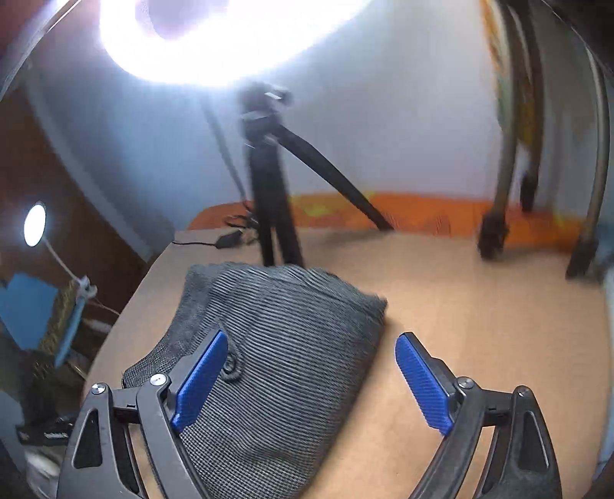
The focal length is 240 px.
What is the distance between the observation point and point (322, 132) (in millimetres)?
268

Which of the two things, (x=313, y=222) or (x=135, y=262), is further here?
(x=135, y=262)

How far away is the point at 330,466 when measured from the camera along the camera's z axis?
123 millimetres

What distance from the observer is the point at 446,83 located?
144 millimetres

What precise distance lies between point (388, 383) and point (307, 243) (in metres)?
0.196

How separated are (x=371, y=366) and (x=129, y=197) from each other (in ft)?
3.812

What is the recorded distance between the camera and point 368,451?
123 millimetres

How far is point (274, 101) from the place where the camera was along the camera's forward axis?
0.471 ft

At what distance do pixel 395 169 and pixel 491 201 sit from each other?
0.426ft

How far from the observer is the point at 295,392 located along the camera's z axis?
0.444 feet

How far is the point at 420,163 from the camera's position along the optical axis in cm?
23.6

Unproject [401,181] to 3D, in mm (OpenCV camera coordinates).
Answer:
(116, -105, 270)

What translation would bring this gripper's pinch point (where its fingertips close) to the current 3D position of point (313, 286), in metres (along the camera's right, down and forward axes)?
(0.002, -0.020, 0.041)

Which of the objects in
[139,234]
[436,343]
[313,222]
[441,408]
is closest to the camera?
[441,408]

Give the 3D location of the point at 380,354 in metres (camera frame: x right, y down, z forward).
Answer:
(0.055, 0.071, 0.171)

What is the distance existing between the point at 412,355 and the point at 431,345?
0.093m

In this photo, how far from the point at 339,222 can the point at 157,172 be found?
0.592 meters

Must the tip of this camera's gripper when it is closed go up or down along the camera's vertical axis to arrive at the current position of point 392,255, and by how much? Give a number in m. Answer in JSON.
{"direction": "up", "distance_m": 0.046}

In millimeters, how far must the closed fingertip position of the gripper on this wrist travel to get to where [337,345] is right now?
33

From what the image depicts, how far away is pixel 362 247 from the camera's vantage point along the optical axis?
25.4cm

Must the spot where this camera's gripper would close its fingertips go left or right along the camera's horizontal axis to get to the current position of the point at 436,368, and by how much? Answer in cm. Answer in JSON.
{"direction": "right", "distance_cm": 4.6}

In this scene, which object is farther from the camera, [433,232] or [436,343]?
[433,232]

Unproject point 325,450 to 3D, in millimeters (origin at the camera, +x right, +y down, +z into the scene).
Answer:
(11, 128, 125)

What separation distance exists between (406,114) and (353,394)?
0.264 meters

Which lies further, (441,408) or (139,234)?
(139,234)

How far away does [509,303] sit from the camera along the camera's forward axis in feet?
0.476

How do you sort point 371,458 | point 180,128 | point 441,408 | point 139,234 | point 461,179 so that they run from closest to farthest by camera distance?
point 441,408, point 371,458, point 461,179, point 180,128, point 139,234
